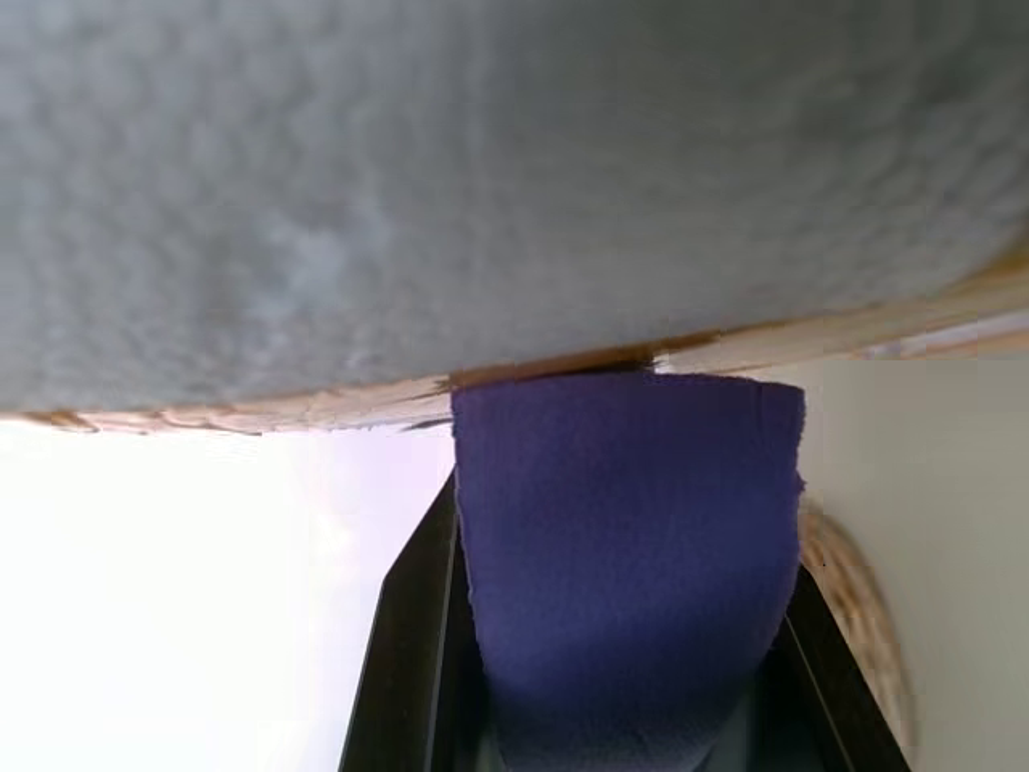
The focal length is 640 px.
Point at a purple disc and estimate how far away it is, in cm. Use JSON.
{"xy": [626, 563], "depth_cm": 6.1}
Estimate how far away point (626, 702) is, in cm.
6.4
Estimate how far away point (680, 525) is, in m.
0.061
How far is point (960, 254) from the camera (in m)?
0.055
